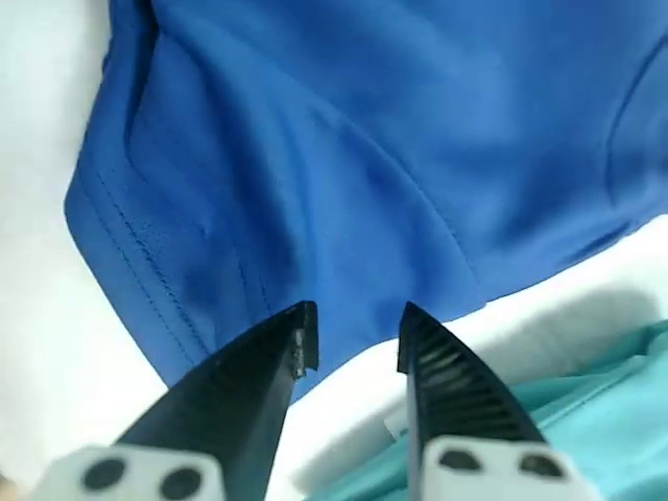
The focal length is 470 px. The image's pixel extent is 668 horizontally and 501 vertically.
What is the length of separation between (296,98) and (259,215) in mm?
38

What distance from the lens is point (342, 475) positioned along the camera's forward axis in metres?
0.196

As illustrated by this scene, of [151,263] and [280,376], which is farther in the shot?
[151,263]

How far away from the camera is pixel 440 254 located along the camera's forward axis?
16.2 cm

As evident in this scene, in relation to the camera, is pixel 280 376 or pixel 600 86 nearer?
pixel 280 376

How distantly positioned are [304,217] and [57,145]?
0.078 metres

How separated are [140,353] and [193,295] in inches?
1.23

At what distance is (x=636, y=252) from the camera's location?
0.178 meters

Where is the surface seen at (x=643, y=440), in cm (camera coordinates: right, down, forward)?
(10.3, 6.5, 16.2)

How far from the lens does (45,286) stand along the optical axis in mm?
157

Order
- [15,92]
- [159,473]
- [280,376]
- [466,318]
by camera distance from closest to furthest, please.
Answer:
[159,473] < [280,376] < [15,92] < [466,318]

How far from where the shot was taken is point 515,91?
0.494 ft

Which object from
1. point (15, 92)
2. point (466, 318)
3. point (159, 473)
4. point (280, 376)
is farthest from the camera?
point (466, 318)

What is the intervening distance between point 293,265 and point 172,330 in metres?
0.048

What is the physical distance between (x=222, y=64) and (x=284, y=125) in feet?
0.078

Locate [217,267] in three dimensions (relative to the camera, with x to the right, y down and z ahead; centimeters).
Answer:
(-4.3, 0.6, 15.9)

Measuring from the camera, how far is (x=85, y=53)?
5.41 inches

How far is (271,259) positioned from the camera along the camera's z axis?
0.155m

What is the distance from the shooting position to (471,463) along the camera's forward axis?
0.075 metres

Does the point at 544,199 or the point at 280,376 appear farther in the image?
the point at 544,199

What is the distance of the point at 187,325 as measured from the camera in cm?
16.3

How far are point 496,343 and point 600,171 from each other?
0.240 ft

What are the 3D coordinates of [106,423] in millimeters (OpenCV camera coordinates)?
(-89, 64, 176)
